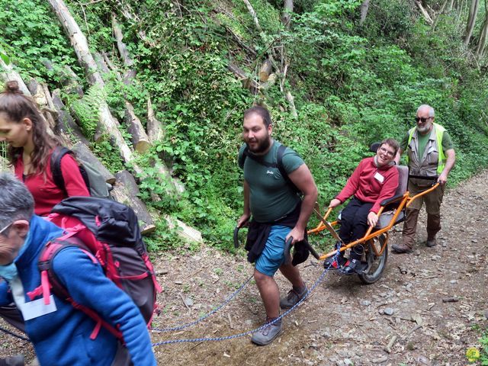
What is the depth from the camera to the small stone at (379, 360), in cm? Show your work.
Edges: (372, 362), (387, 358)
True size across the line of sight ≈ 16.6 cm
Size in pixels = √((387 - 372)² + (362 - 358)²) = 16 px
Focal length ≈ 370 px
Distance from the camera = focal length × true size / size in pixels = 370 × 16.6 / 16 = 383.9 cm
